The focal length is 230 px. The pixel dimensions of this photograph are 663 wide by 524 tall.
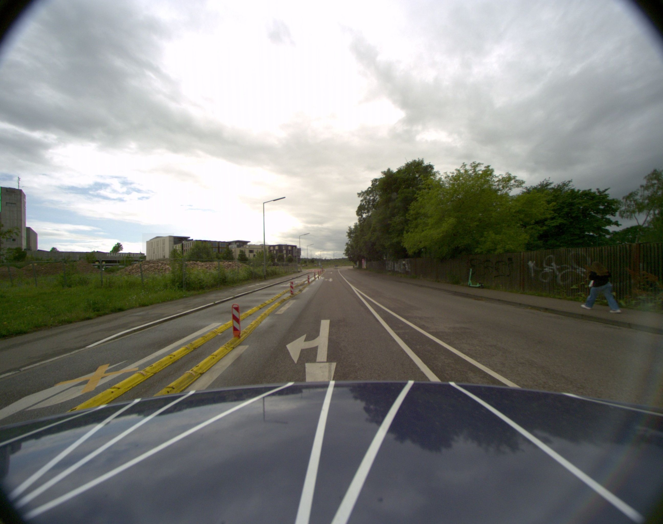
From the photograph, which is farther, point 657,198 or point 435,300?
point 657,198

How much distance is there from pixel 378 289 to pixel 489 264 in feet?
22.0

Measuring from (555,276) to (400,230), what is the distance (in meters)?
14.1

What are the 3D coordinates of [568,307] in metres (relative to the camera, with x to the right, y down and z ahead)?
(8.40, 1.52, 8.31)

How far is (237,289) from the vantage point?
1627 cm

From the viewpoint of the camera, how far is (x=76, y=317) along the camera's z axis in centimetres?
698

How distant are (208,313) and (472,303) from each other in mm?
10973

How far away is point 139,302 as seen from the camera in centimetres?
945

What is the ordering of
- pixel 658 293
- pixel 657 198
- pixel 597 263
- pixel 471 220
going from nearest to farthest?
pixel 658 293
pixel 597 263
pixel 471 220
pixel 657 198

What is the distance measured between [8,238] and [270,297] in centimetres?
1108

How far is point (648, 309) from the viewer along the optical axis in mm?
6914

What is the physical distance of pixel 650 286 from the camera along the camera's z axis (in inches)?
261

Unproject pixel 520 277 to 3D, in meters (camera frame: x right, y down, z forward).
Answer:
(9.37, 0.66, 11.63)

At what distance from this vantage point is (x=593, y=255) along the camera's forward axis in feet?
28.1

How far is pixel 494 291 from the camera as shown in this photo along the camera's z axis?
12784mm

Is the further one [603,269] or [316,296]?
[316,296]

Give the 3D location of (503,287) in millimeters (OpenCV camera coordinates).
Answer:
(9282, 1275, 12666)

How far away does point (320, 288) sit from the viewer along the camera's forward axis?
16877 mm

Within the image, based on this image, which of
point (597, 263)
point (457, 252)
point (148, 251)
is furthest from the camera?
point (148, 251)

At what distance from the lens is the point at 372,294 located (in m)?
12.9

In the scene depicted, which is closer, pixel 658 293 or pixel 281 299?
pixel 658 293

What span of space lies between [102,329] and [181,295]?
17.6 ft

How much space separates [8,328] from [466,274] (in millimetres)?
19887
